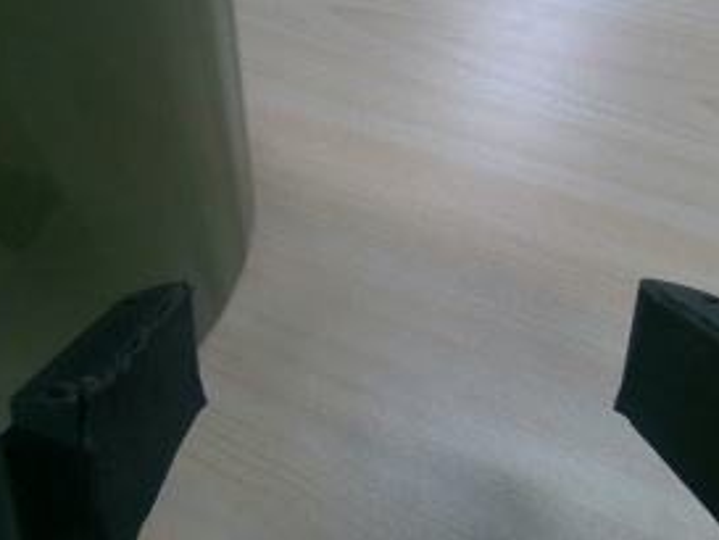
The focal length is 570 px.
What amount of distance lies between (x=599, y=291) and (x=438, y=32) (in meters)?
0.126

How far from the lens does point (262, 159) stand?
193mm

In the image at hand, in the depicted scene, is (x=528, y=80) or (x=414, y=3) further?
(x=414, y=3)

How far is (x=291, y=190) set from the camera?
0.185 m

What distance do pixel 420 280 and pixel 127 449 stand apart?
0.352 ft

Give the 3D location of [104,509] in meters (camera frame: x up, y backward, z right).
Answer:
(-0.027, -0.065, -0.029)

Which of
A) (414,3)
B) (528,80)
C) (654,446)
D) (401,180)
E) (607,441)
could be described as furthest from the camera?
(414,3)

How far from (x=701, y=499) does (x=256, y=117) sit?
0.569 ft

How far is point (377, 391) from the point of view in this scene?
14.7 centimetres

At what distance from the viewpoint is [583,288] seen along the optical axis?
0.537 ft

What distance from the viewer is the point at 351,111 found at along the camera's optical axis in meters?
0.205

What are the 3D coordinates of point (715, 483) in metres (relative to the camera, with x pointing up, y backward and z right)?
(-0.029, -0.077, 0.048)

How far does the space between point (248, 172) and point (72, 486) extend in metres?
0.123

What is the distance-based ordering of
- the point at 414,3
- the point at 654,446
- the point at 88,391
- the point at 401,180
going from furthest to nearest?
1. the point at 414,3
2. the point at 401,180
3. the point at 654,446
4. the point at 88,391

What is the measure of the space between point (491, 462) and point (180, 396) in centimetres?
8.1

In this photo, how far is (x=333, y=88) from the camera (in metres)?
0.212

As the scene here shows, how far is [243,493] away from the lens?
0.438ft

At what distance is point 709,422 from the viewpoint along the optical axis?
0.077 m

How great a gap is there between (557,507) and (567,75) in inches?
6.14

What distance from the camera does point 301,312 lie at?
0.525 ft

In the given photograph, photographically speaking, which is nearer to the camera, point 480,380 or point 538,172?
point 480,380

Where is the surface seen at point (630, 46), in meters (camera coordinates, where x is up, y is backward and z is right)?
(0.088, -0.224, 0.107)

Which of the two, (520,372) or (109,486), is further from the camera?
(520,372)
